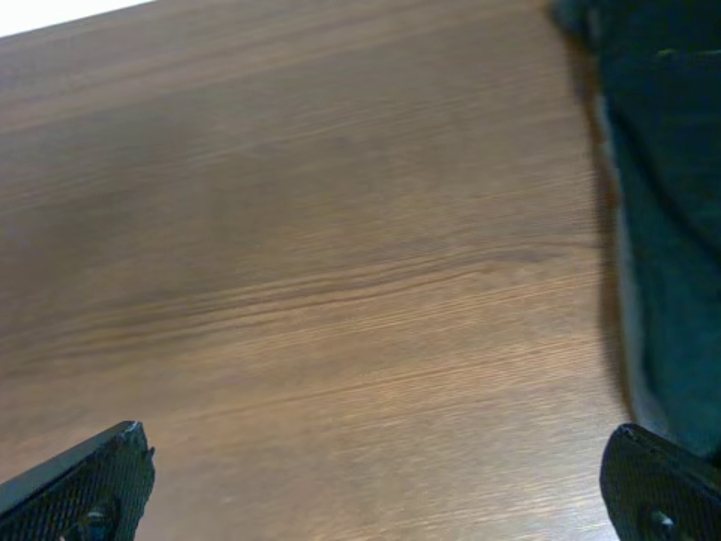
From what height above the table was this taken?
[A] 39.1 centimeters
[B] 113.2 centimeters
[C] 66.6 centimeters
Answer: [A]
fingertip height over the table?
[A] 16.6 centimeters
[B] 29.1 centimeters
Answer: [B]
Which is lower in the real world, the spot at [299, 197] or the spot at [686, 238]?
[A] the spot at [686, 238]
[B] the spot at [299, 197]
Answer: [B]
